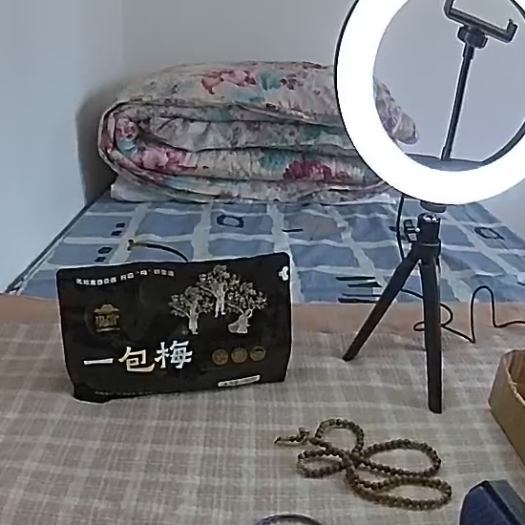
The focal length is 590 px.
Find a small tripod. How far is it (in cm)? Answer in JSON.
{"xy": [476, 31], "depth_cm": 45.7}
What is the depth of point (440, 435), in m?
0.55
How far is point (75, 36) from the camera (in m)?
1.22
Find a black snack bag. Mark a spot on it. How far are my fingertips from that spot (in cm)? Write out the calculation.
Where the fingertips would meet: at (209, 465), depth ≈ 13.1 cm
Black snack bag: at (148, 327), depth ≈ 59.3 cm
Forward = object depth − fingertip depth = 59.3 − 13.1 = 46.2 cm
Right of the fingertips ≈ -6.2 cm
Down from the fingertips ≈ -1.9 cm
Distance = √(forward² + right² + down²) = √(46.2² + (-6.2)² + (-1.9)²) = 46.7 cm
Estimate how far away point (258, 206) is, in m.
1.35
